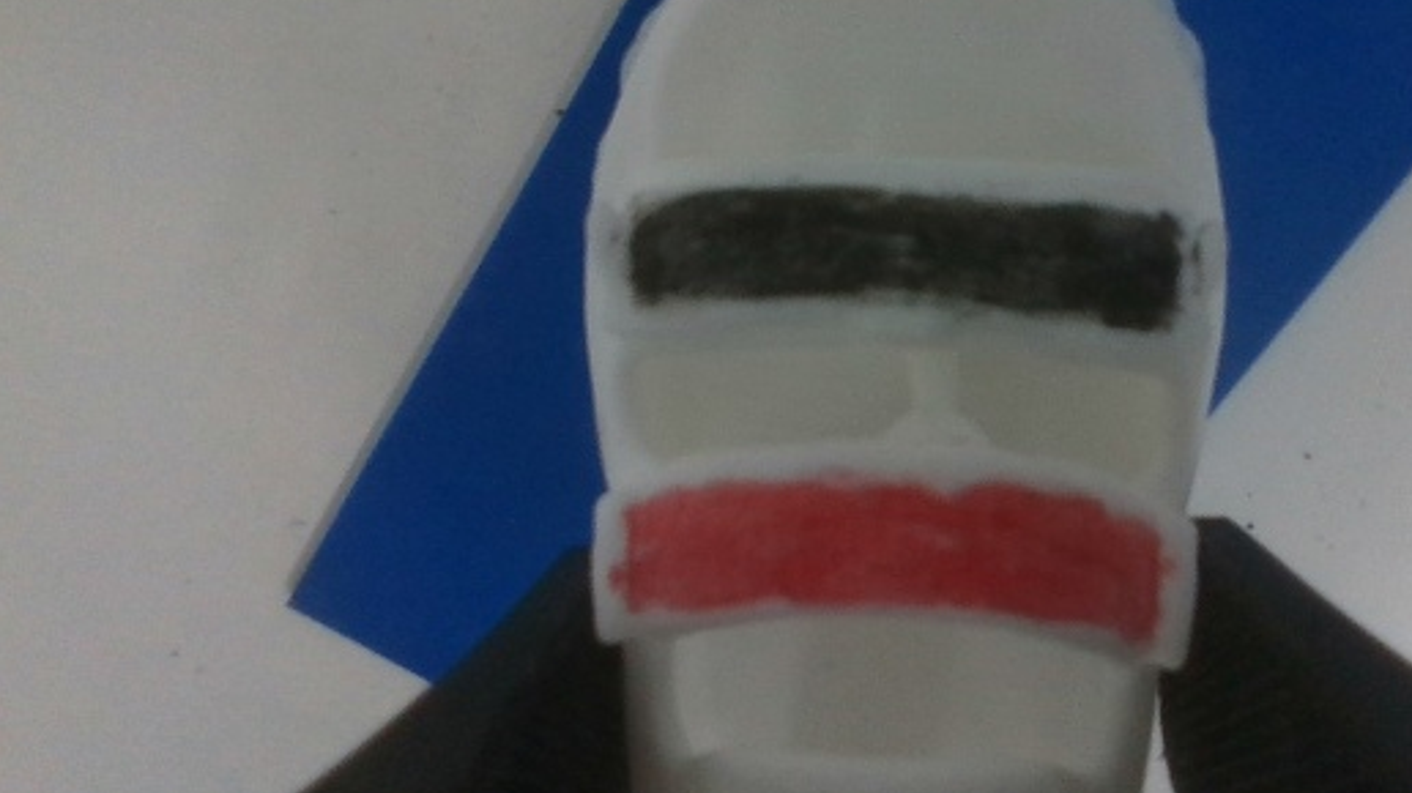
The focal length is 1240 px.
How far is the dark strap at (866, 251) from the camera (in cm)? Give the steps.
Actual size ≈ 4.3 cm
Edge pixels: (630, 239), (1179, 269)
Size in pixels = √((1179 - 630)² + (269 - 239)²) = 550 px
Depth = focal length · actual size / size in pixels = 1240 · 4.3 / 550 = 9.7 cm
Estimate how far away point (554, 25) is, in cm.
17.3
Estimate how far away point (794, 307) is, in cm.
9.0
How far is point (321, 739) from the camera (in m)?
0.204
